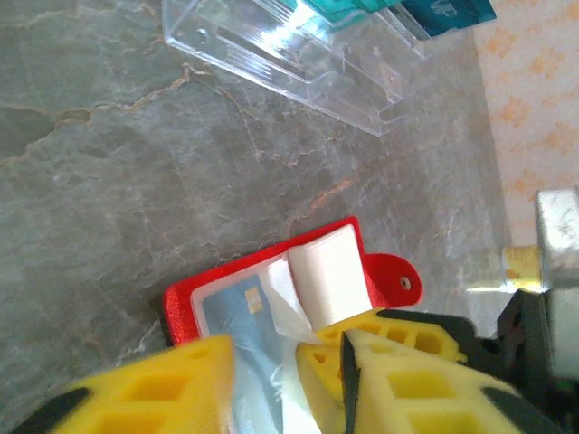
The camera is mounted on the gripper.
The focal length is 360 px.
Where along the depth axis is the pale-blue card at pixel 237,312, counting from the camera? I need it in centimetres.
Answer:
16 centimetres
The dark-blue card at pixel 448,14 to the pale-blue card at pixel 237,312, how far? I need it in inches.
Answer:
9 inches
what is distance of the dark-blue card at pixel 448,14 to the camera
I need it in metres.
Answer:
0.24 metres
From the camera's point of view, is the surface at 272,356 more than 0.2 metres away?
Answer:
no
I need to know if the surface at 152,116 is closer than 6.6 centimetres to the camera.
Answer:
no
